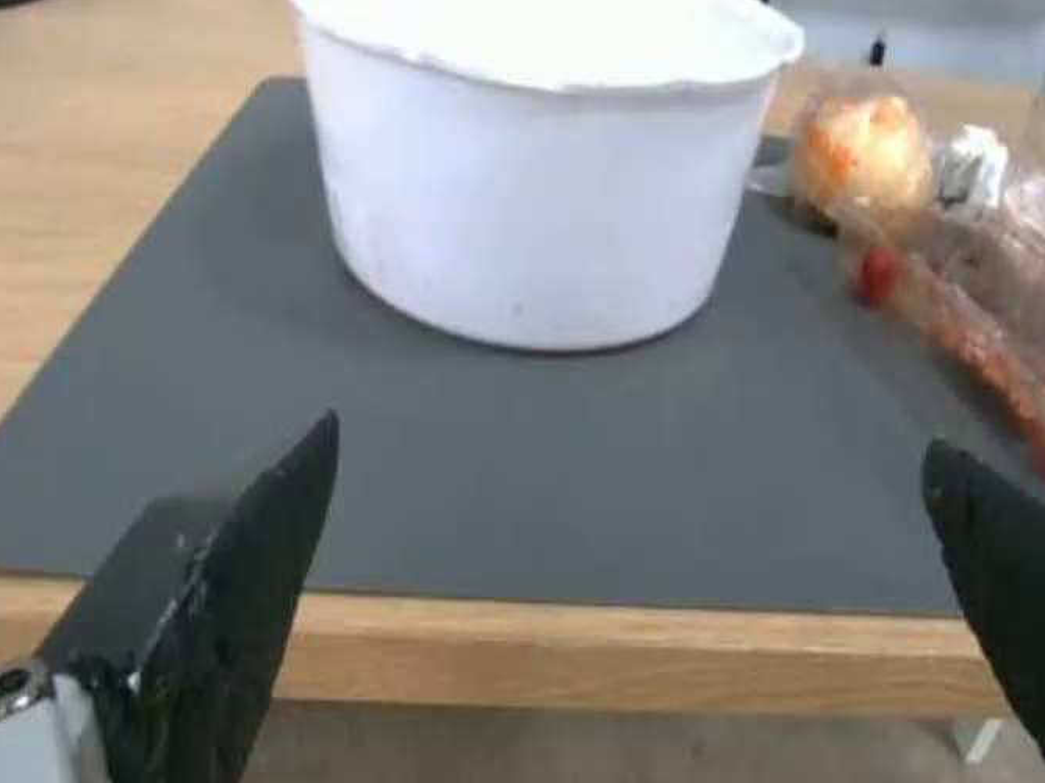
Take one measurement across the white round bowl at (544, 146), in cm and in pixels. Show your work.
Physical size ≈ 18.2 cm
Endpoints: (311, 100), (742, 186)
Apparent size = √((742 − 311)² + (186 − 100)²) = 439 px
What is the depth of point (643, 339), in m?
0.343
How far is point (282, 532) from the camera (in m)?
0.109
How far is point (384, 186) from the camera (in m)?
0.300
